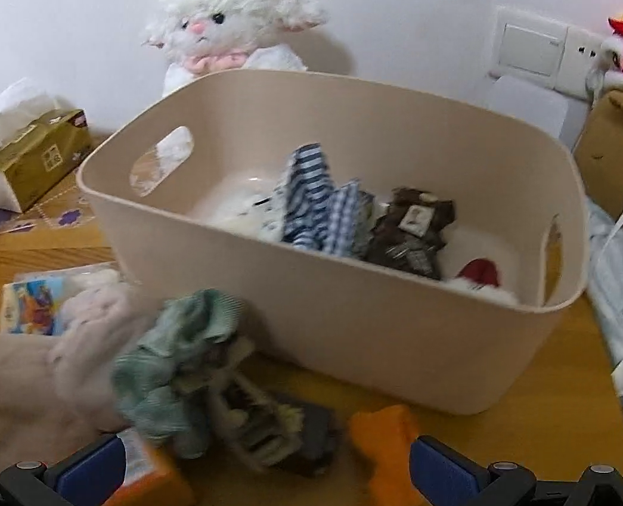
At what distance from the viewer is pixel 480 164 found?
13.24 inches

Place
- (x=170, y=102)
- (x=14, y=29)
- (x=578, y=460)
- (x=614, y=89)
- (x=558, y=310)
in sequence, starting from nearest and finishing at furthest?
(x=558, y=310) < (x=578, y=460) < (x=170, y=102) < (x=614, y=89) < (x=14, y=29)

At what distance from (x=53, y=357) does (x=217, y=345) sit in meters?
0.09

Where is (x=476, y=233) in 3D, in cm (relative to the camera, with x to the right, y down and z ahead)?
(14.2, -2.0, 36.7)

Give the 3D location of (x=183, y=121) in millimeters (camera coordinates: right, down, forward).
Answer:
(-104, -113, 353)

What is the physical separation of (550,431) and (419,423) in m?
0.09

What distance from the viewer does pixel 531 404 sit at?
0.26 meters

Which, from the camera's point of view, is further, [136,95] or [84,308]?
[136,95]

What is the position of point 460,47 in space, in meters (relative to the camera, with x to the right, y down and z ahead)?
(0.172, -0.242, 0.457)

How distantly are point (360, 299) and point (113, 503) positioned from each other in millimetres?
149

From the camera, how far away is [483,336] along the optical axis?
0.611 feet

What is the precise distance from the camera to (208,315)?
208 mm

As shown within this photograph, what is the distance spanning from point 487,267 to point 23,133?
0.51m

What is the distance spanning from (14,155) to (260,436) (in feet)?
1.38

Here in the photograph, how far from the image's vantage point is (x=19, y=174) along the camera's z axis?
0.41 meters

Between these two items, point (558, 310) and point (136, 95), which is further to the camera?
point (136, 95)

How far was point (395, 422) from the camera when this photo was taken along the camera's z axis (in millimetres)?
224

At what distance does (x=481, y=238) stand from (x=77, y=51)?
0.51 metres

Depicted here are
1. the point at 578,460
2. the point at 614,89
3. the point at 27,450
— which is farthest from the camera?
the point at 614,89

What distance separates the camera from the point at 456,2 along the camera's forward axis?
42.0cm

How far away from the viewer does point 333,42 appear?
469 mm

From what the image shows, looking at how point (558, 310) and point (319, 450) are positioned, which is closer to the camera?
point (558, 310)

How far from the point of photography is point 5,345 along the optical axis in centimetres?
21.9
